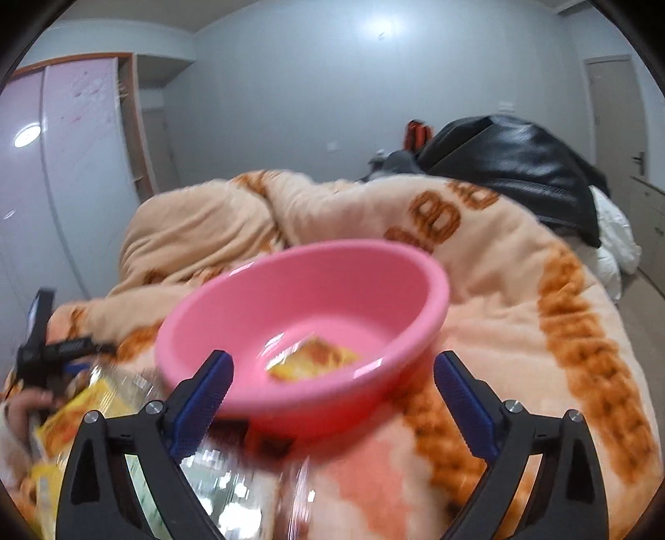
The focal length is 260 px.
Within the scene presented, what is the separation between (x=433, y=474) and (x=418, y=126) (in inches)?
81.59

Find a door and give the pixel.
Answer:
[620,124]

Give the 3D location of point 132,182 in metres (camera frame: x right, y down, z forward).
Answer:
(-1.603, -0.742, 1.527)

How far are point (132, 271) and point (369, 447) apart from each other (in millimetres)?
499

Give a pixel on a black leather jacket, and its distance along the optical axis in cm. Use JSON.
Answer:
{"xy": [520, 166], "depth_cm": 32.1}

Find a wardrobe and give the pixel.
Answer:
(67, 166)

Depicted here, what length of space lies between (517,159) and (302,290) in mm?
436

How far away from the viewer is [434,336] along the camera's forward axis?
0.569 feet

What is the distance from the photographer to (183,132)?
229.6 centimetres

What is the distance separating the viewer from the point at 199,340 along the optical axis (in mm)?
267

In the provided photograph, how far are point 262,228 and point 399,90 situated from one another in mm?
1978

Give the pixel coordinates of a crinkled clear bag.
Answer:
[225,490]

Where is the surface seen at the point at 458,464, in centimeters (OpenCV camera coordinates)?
(6.9, 10.3, 9.6)

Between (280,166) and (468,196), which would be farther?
(280,166)

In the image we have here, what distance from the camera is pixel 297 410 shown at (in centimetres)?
13.8

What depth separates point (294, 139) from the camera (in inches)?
85.45

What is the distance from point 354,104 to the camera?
1900mm

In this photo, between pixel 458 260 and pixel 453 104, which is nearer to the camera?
pixel 458 260

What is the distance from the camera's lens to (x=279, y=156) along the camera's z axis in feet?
7.47

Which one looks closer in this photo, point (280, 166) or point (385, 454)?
point (385, 454)

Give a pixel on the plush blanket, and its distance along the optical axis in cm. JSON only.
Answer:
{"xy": [520, 291], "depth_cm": 22.6}

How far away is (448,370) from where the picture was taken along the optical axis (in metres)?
0.09

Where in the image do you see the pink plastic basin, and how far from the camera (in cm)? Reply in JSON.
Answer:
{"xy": [258, 299], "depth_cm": 38.2}
